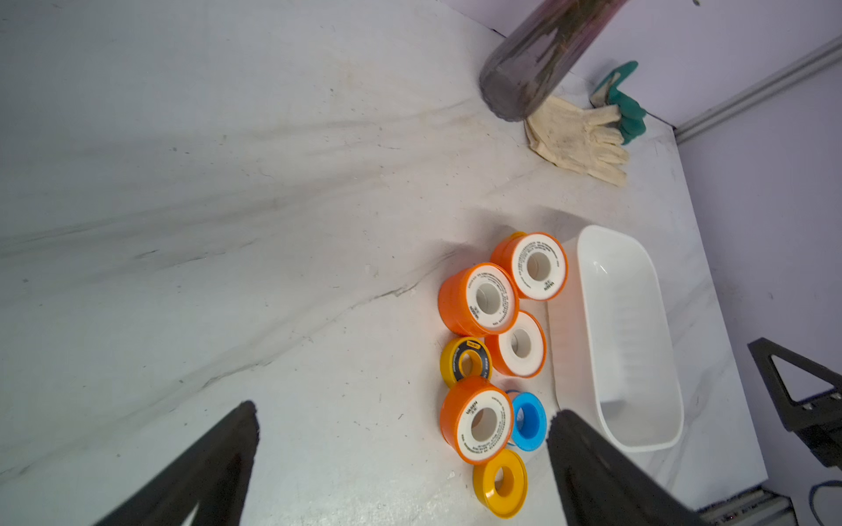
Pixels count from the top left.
Q: Relative to the orange spool at x=478, y=296, is the sealing tape at x=478, y=413 up or down in the image?
A: Down
Q: vertically in the picture, does the orange spool at x=478, y=296 go down or up to reach the yellow spool at x=504, y=497?
A: Down
Q: Quick one: the orange spool at x=478, y=296 wider than 0.13 meters? True or false?
A: False
